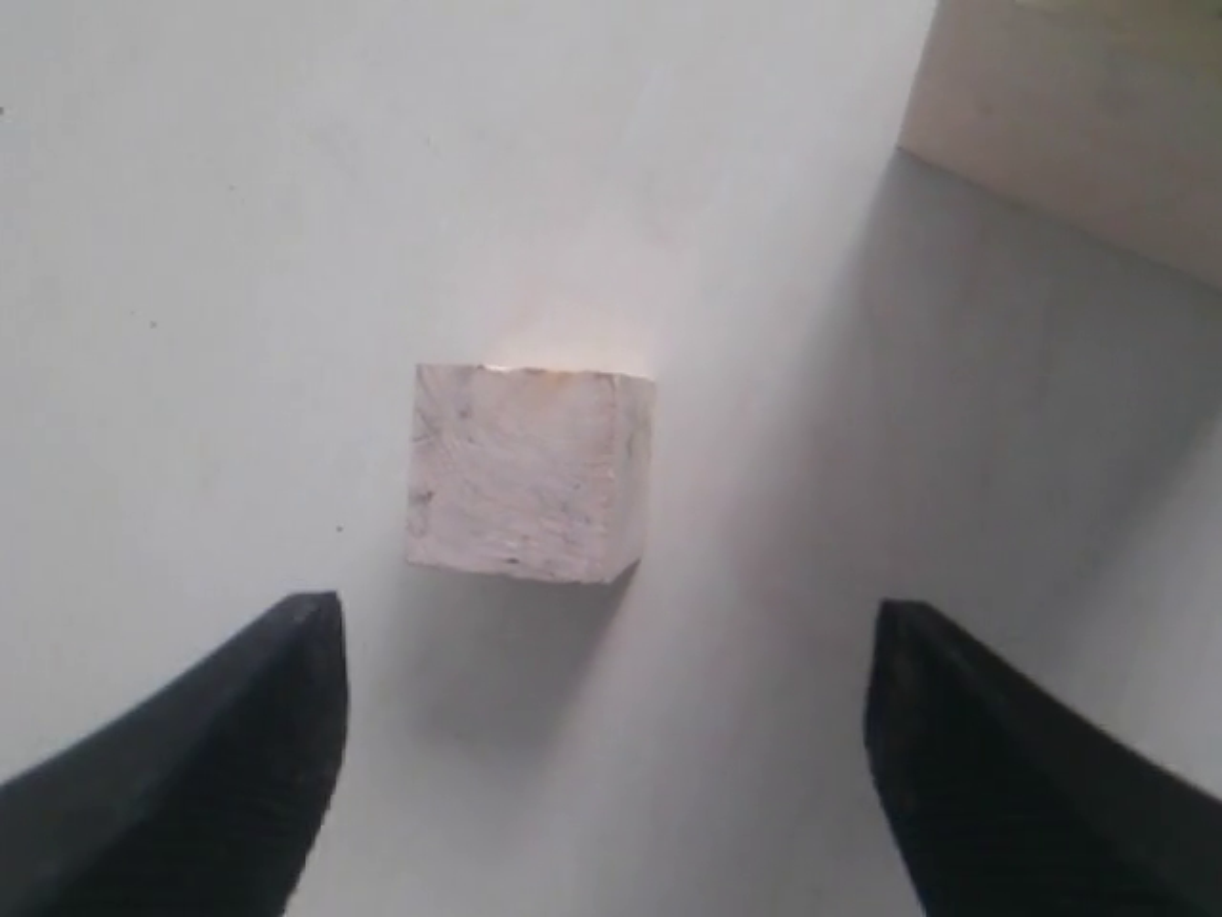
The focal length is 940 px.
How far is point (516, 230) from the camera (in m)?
0.21
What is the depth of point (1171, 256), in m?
0.18
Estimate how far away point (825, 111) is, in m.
0.20
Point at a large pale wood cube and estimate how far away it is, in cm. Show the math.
Location: (527, 488)
Edges: (523, 578), (536, 370)
Size in pixels = √((536 − 523)² + (578 − 370)²) = 208 px
Physical size ≈ 3.8 cm
Distance = focal length × physical size ÷ size in pixels = 940 × 3.8 ÷ 208 = 17.2 cm
